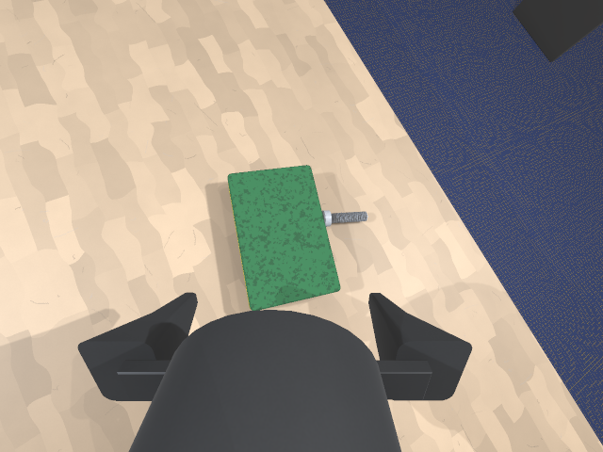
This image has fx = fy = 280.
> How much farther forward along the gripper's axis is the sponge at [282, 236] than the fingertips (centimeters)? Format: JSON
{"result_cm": 8.0}
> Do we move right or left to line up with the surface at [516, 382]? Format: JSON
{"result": "right"}
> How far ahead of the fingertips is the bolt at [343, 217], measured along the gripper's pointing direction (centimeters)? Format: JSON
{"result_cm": 11.8}
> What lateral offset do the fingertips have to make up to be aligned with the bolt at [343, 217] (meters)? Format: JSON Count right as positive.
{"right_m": 0.050}
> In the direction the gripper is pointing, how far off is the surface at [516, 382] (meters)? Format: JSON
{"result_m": 0.048}
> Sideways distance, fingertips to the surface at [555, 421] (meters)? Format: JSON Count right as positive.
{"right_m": 0.251}
